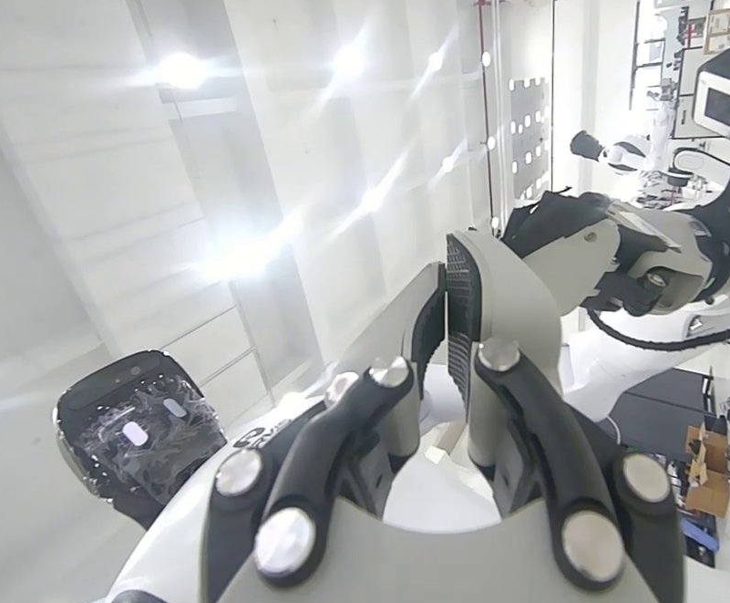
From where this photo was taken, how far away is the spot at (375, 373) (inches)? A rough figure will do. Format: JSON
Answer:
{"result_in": 4}
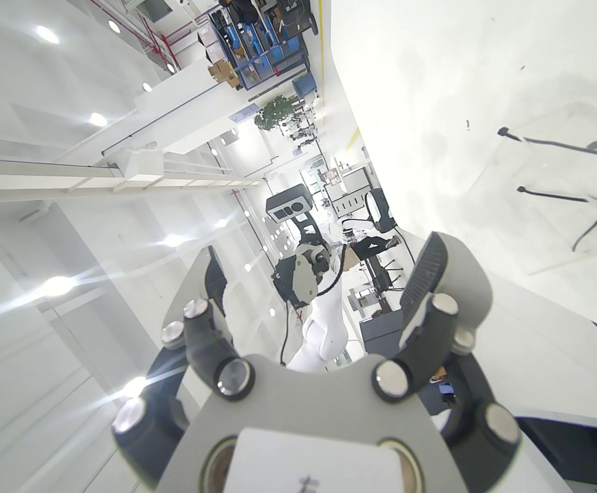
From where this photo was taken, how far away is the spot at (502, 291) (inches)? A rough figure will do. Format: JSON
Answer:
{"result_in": 58}
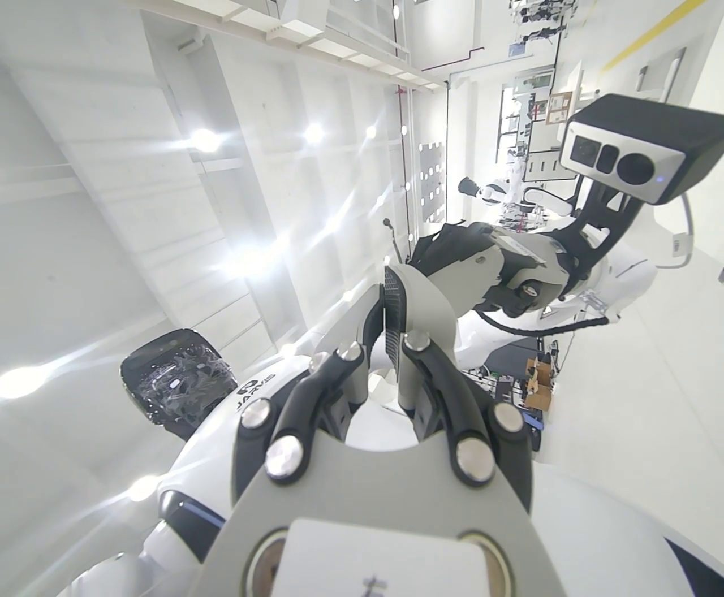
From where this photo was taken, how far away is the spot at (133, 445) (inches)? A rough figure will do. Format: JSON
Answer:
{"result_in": 142}
